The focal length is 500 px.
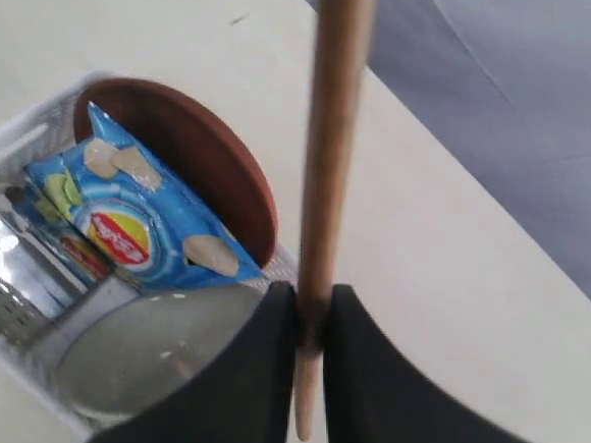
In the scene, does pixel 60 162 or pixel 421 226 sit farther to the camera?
pixel 421 226

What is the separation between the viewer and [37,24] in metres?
0.351

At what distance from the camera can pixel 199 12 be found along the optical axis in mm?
412

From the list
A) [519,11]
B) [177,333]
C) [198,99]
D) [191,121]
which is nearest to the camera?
[191,121]

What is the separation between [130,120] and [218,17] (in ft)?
0.611

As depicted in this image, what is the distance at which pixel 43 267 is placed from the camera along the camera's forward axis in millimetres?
322

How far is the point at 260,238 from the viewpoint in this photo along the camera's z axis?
293 millimetres

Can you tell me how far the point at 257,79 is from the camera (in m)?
0.430

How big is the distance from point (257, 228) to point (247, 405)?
22.2 centimetres

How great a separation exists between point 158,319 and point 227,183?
11.5cm

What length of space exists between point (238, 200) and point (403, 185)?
25.4 cm

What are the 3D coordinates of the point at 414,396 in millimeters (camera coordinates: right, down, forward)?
(17, 25, 72)

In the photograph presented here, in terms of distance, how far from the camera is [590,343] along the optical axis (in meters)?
0.596

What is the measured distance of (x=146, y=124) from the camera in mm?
277

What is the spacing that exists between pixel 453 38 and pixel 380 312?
0.449m

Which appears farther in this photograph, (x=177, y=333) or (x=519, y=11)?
(x=519, y=11)

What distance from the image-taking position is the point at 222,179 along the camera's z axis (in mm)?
278

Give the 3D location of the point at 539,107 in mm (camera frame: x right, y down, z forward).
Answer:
(343, -161, 703)

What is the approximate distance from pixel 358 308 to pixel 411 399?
0.110ft

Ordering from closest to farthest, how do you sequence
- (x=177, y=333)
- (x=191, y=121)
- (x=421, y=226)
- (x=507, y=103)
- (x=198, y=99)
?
(x=191, y=121)
(x=177, y=333)
(x=198, y=99)
(x=421, y=226)
(x=507, y=103)

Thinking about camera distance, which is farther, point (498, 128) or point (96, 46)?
point (498, 128)

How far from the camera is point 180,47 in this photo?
1.313 feet

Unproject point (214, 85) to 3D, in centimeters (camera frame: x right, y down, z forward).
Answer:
(-6.7, -11.3, 41.0)
